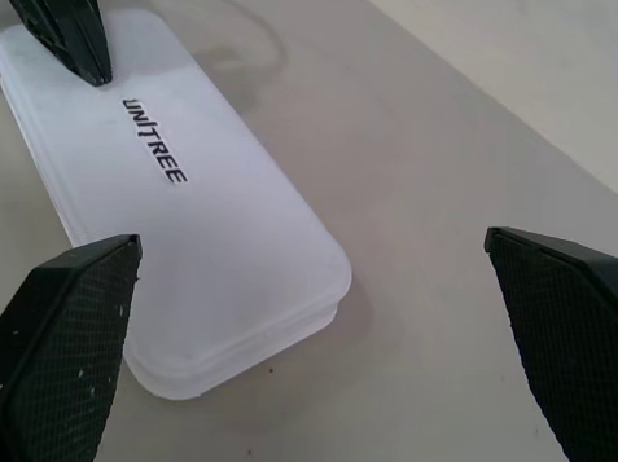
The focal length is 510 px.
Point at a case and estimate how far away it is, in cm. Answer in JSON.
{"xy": [192, 219], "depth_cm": 18.1}
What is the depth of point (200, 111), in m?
0.218
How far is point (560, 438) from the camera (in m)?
0.076
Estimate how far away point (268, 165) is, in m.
0.203
